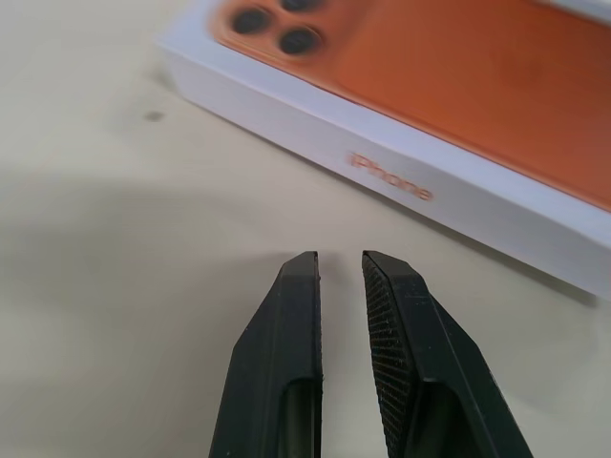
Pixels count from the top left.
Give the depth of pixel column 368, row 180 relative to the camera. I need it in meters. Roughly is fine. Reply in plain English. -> Approximately 0.11 metres.
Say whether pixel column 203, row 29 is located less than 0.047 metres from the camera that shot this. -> no
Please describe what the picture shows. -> The picture shows two dark gripper fingers pointing towards an iPhone box resting on a pale surface.
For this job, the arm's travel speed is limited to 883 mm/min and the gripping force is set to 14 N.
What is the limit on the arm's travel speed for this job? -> The arm's travel speed is limited to 883 mm/min.
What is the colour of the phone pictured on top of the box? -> Orange
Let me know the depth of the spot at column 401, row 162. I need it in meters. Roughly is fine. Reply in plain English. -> Estimated at 0.10 metres.
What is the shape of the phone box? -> The box is a flat rectangular shape.
